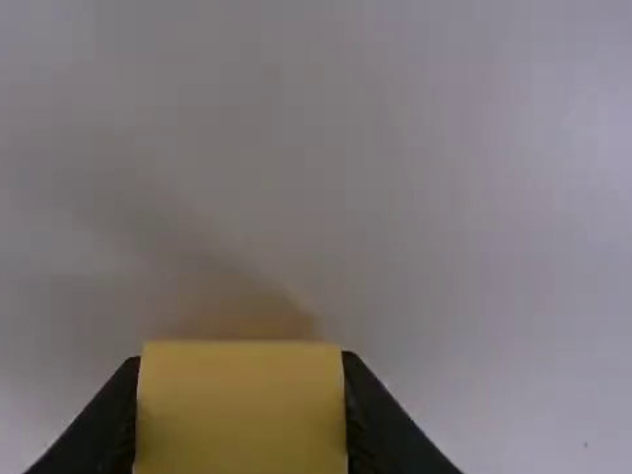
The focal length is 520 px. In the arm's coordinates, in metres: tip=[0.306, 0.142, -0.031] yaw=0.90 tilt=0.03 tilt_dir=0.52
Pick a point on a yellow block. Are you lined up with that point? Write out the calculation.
Yellow block: pixel (242, 419)
Going straight down, the gripper lands at: (245, 383)
Error right in the image: about -0.001 m
Error up in the image: about 0.007 m, ignoring height (the point only appears below the landing spot because of the viewpoint)
Image right, in the arm's axes = (cos(yaw), sin(yaw)) = (cos(0.90), sin(0.90)) = (0.622, 0.783)
Image up, in the arm's axes = (-sin(yaw), cos(yaw)) = (-0.783, 0.622)
Move = error right * image right + error up * image up = -0.001 * (0.622, 0.783) + 0.007 * (-0.783, 0.622) = (-0.006, 0.004) m
Goal = tip + move = (0.306, 0.142) + (-0.006, 0.004) = (0.300, 0.146) m
Distance to move = sqrt((-0.006)^2 + 0.004^2) = 0.007 m
Lined up (within 0.02 m)? 0.007 < 0.02, so yes
